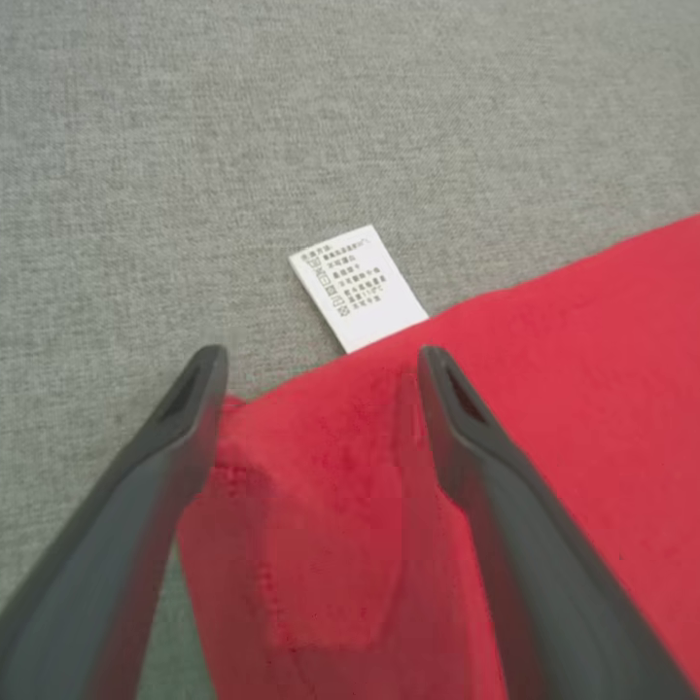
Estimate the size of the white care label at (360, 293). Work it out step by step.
Actual size ~ 3.0 cm
Edges: (327, 239), (387, 336)
Apparent size = sqrt((387 - 327)**2 + (336 - 239)**2) = 114 px
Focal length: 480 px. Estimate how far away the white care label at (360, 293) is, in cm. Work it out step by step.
Distance from the camera = focal length * actual size / apparent size = 480 * 3.0 / 114 = 12.6 cm
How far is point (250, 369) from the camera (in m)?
0.110
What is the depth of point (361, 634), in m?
0.096
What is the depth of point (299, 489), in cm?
10.2
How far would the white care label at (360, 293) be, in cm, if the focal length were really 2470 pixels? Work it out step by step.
Distance from the camera = focal length * actual size / apparent size = 2470 * 3.0 / 114 = 65.0 cm
